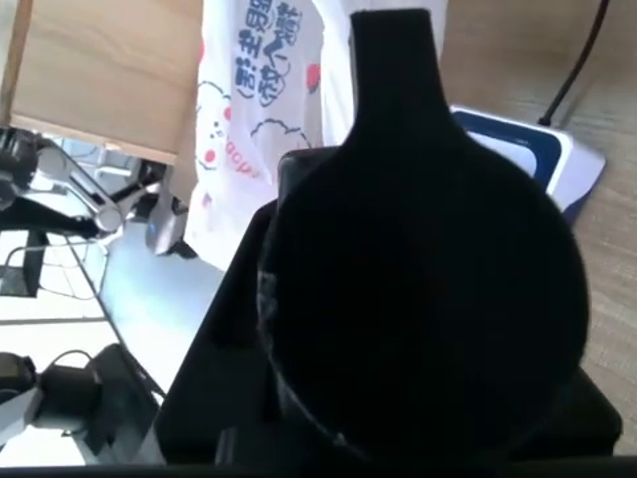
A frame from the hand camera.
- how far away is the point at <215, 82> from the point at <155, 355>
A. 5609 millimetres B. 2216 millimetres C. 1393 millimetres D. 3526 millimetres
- B.
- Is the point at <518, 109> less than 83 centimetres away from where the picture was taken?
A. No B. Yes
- B.
